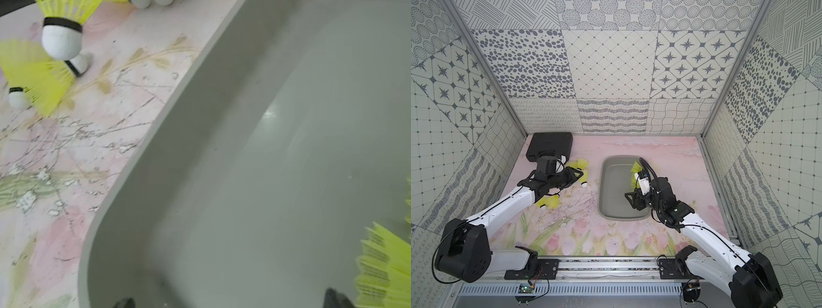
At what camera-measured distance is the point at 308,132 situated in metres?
0.26

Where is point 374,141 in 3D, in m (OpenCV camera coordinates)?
(0.123, -0.009, 0.238)

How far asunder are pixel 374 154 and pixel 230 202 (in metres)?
0.11

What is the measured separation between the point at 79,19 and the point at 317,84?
0.633 ft

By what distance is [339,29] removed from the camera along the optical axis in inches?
11.17

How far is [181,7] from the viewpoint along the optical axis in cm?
39.3

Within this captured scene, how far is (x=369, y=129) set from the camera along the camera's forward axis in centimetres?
24.2

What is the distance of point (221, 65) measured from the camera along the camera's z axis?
10.73 inches

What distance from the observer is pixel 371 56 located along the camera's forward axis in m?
0.26

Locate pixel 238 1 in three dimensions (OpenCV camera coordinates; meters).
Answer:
(0.027, -0.116, 0.265)

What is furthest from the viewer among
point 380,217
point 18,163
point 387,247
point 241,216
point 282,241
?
point 18,163

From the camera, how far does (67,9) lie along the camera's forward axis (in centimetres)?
24.5

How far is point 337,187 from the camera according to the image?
0.24m

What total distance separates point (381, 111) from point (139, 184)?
0.19 meters

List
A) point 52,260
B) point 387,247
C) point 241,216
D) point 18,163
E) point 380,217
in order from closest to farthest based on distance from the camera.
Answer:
point 387,247 < point 380,217 < point 241,216 < point 52,260 < point 18,163

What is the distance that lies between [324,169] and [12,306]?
0.31m

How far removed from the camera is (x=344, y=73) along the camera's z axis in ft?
0.88

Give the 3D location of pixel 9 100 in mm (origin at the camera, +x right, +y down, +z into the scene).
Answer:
(-269, -70, 477)

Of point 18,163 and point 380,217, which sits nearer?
point 380,217

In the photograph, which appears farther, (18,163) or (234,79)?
(18,163)

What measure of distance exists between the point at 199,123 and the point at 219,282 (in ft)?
0.38

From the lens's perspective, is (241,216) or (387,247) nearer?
(387,247)

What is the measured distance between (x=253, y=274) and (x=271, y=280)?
0.01 m
